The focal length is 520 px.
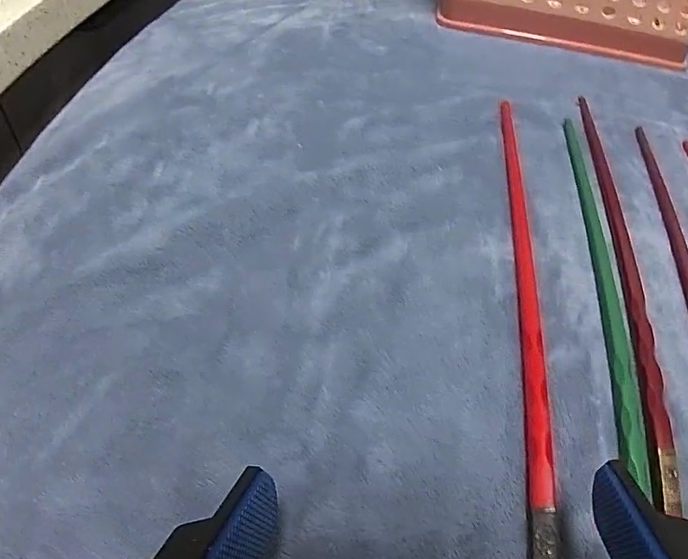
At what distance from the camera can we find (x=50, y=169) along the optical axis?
0.828ft

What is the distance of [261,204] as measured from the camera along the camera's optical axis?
0.702 feet

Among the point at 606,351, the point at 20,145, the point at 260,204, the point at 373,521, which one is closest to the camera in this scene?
the point at 373,521

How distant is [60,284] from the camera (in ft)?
0.646

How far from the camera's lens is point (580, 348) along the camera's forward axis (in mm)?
162

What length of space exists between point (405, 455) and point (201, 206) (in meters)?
0.135

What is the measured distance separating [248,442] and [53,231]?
0.148m

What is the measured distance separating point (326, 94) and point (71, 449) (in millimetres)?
207

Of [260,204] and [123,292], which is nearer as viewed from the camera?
[123,292]

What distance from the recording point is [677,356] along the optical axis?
0.156 m

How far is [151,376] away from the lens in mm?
167

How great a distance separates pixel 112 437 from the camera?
0.503 feet

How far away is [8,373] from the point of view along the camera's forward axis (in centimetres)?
17.2

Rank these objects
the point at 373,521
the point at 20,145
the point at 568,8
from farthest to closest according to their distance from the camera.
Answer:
the point at 20,145 → the point at 568,8 → the point at 373,521

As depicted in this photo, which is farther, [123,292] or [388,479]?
[123,292]

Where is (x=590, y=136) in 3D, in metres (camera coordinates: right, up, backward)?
(0.121, 0.075, -0.236)

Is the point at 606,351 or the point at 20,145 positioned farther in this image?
the point at 20,145

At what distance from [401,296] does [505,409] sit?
0.053 meters

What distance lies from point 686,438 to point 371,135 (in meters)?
0.185

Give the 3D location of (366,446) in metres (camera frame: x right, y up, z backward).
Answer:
(0.006, -0.048, -0.147)

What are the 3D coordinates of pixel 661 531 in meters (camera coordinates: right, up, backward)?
(0.057, -0.046, -0.075)

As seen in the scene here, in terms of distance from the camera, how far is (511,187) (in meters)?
0.210

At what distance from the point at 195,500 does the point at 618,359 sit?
14.2cm
